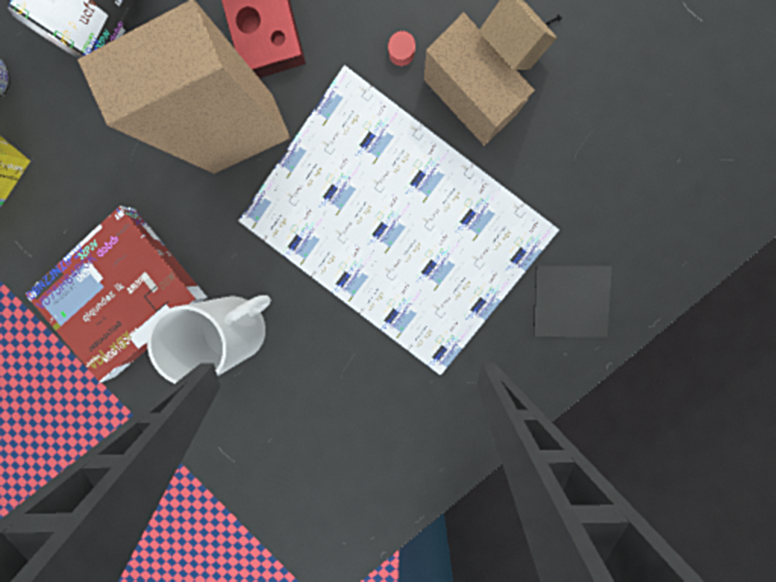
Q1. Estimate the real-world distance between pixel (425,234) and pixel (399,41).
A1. About 201 mm.

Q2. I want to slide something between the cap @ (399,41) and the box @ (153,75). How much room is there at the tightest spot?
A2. About 135 mm.

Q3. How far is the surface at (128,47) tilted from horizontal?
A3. About 0 deg.

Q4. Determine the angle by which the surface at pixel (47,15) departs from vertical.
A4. About 59 deg.

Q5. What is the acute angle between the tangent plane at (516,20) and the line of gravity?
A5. About 52 deg.

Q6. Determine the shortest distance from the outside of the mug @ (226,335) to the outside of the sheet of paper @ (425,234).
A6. About 50 mm.

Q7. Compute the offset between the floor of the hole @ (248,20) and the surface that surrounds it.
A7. About 13 mm.

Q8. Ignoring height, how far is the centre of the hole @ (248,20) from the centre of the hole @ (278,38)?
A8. About 37 mm.

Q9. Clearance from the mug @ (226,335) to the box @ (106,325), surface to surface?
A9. About 10 mm.

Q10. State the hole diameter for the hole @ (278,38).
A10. About 16 mm.

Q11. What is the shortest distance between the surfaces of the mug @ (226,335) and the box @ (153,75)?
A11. About 144 mm.

